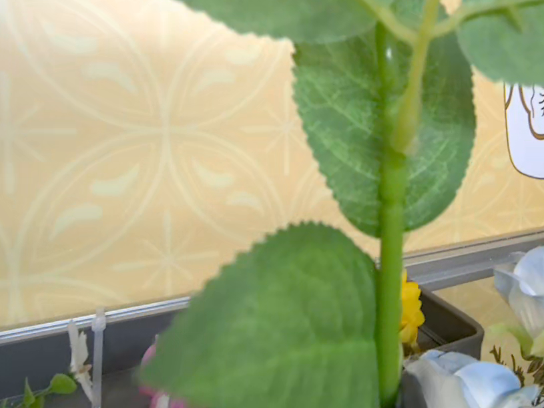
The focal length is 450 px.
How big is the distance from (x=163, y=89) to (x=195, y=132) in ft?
0.124

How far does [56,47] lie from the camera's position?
33.0 centimetres

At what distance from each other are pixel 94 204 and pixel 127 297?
0.070 meters

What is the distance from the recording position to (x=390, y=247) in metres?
0.079

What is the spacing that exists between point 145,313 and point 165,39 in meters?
0.184

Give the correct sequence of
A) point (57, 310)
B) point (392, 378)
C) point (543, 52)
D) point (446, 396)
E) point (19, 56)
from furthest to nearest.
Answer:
point (57, 310) → point (19, 56) → point (446, 396) → point (392, 378) → point (543, 52)

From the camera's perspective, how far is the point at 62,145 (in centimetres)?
34.5

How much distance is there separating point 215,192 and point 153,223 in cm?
4.9

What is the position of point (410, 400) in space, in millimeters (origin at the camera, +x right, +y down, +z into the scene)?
(26, 34, 84)

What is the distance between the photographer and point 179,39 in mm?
349

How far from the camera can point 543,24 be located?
5.8 cm

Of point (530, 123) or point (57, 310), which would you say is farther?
point (530, 123)

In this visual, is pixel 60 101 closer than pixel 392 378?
No

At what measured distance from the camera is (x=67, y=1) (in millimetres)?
326

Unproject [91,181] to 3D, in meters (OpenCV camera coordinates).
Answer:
(-0.121, -0.018, 0.355)

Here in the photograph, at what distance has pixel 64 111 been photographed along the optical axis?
0.340m

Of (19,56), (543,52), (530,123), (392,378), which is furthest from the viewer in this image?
(530,123)

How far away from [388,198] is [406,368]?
0.200 metres

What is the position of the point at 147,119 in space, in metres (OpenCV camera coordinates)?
(-0.087, -0.060, 0.356)

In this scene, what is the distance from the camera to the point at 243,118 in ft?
1.232

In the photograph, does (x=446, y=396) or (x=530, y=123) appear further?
(x=530, y=123)

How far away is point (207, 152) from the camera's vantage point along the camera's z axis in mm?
373
